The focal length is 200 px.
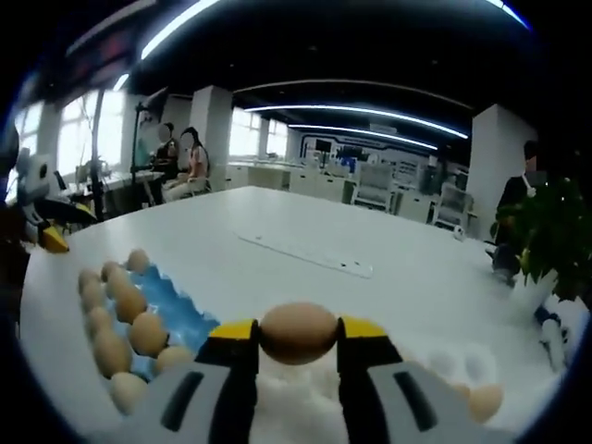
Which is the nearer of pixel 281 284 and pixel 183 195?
pixel 281 284

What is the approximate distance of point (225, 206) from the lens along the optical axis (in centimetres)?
65.6

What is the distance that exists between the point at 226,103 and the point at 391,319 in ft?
15.850

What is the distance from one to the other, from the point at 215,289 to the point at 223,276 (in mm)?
37

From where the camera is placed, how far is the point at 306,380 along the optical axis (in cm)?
12.2

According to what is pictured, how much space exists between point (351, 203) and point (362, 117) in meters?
4.426

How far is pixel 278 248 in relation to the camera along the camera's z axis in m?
0.409

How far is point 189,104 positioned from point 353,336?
5.575 meters

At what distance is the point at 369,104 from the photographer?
3754mm

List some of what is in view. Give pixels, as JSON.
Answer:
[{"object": "white tray", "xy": [435, 370]}]

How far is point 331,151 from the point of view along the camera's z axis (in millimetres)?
5471

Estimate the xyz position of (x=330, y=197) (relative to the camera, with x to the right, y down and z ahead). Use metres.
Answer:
(0.424, -0.410, 2.516)

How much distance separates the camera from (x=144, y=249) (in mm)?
321

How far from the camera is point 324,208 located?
767mm

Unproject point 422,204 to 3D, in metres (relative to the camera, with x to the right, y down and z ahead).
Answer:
(1.544, -0.296, 2.062)

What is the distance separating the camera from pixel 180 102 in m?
3.412

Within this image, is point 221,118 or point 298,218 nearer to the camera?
point 298,218

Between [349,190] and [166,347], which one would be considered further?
[349,190]
